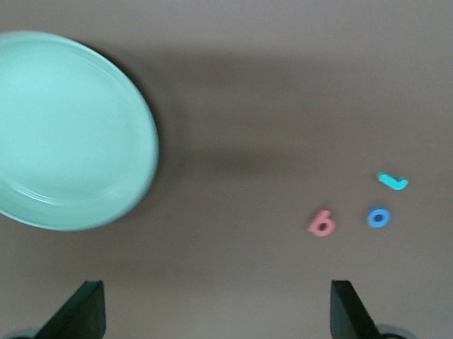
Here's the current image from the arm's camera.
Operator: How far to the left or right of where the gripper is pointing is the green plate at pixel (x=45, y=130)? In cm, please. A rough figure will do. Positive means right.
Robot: -19
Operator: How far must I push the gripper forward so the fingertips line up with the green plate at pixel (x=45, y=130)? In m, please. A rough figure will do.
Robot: 0.22
